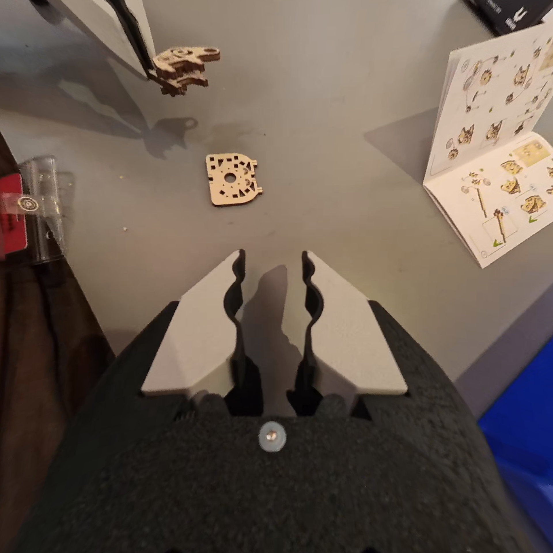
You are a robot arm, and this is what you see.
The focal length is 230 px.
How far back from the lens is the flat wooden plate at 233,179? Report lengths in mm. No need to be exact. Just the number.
188
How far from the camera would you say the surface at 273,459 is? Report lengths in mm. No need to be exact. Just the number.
46
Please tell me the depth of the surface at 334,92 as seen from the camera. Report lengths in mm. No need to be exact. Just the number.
226
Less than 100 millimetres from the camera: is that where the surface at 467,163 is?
Nope
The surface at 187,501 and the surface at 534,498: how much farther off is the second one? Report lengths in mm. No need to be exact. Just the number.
81
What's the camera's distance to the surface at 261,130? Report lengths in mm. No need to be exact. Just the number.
203
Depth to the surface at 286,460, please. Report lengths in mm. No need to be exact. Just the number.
46
